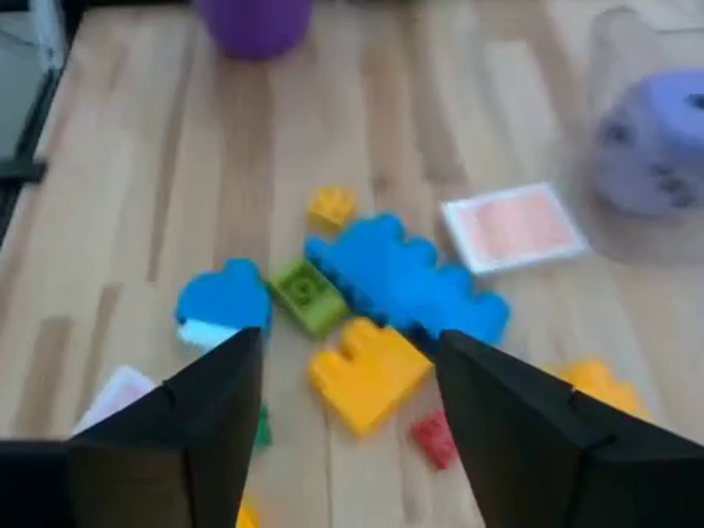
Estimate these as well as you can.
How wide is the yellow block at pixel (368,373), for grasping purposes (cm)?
6.6

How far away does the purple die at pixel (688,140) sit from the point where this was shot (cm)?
31.6

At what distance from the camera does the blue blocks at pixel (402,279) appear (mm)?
335

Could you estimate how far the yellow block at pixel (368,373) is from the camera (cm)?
30.3

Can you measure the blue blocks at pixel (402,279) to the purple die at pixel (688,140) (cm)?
21.1

